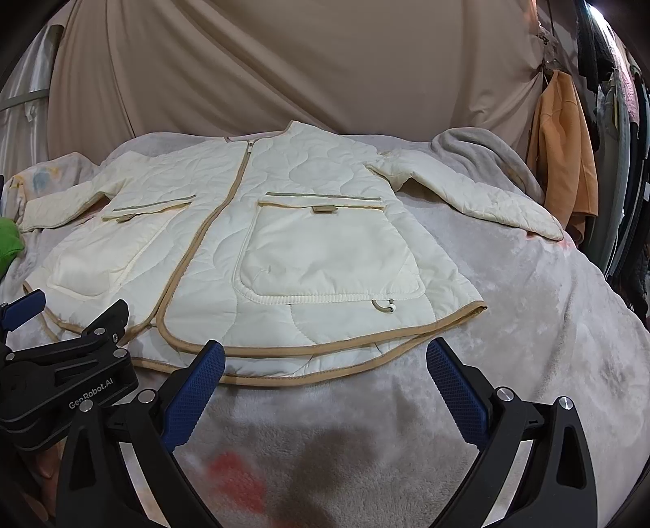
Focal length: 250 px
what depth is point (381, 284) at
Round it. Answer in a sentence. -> Relative to the camera, point (381, 284) sits at a depth of 19cm.
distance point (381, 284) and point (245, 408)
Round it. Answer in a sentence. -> The distance from point (381, 284) to point (245, 408) is 13cm.
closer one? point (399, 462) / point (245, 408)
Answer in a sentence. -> In the depth comparison of point (399, 462) and point (245, 408), the closer one is point (399, 462).
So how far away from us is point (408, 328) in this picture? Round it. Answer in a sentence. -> From where the picture was taken, point (408, 328) is about 16cm away.
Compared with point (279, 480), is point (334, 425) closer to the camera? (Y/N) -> N
